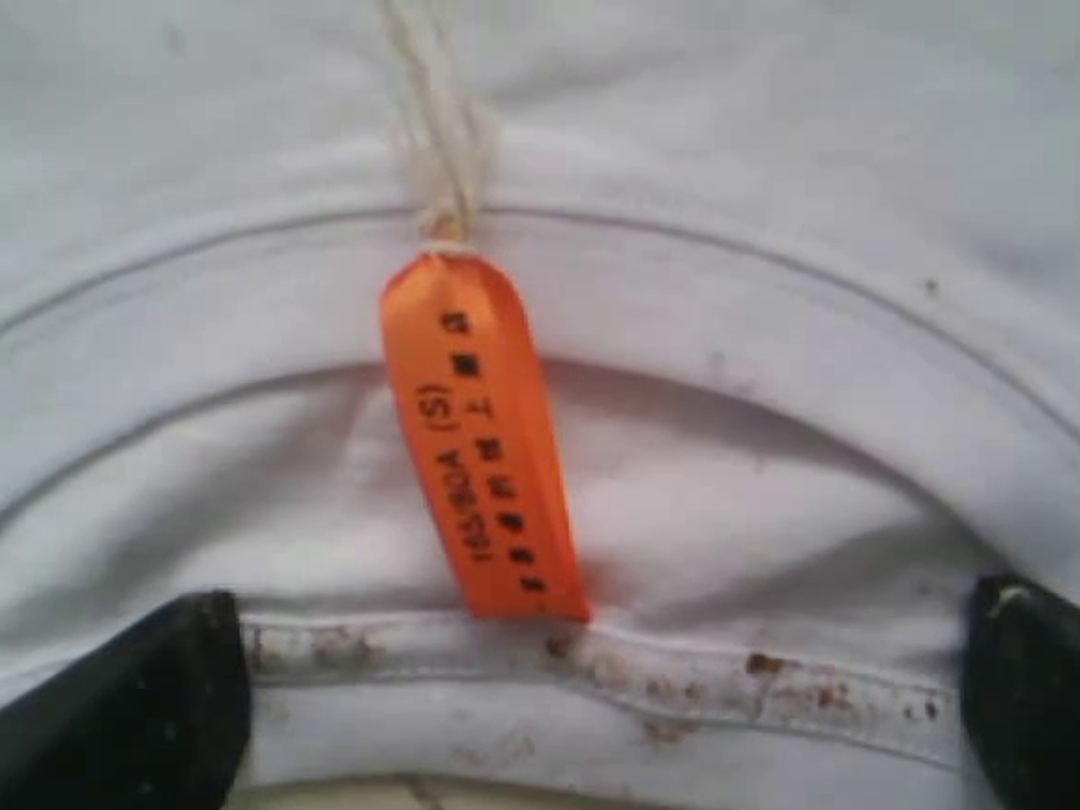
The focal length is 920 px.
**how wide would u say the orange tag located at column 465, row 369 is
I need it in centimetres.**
1.6 cm.

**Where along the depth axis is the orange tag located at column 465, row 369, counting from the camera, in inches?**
3.9 in.

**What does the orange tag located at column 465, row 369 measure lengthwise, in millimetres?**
46 mm.

